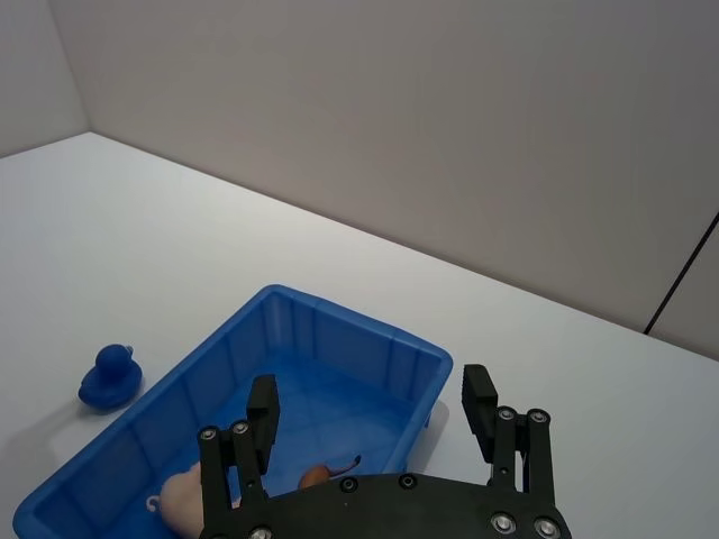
- sensor-to-pink doll located at (181,499) distance: 11.4 inches
- Euclidean the point at (435,194)–the duck located at (108,376): 15.1 inches
- distance from camera to the duck located at (108,376): 14.3 inches
- the point at (410,224) z-depth: 22.3 inches
- nearer to lens (the box located at (338,338) / the point at (380,308)): the box located at (338,338)
- the point at (693,197) distance to camera: 15.2 inches
- the box located at (338,338) to the pink doll located at (181,499) dist: 6.6 inches
